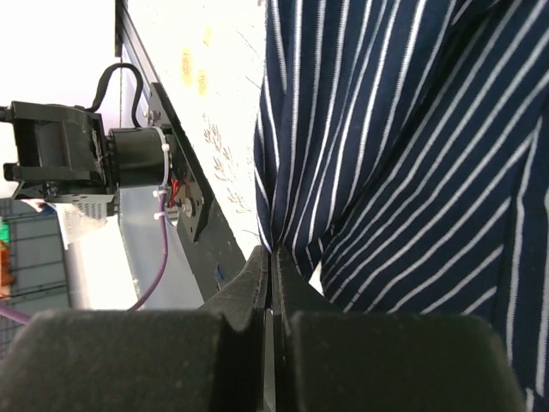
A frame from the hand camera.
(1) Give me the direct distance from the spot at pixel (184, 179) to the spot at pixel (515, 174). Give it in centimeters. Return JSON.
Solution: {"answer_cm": 29.3}
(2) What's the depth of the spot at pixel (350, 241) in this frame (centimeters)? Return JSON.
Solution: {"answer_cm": 14.4}
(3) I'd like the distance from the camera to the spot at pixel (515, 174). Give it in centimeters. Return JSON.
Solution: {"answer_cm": 9.5}
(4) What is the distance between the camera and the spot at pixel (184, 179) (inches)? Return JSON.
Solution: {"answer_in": 13.4}
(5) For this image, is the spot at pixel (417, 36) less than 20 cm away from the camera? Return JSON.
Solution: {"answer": true}
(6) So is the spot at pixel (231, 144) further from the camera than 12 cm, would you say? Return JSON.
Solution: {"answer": true}
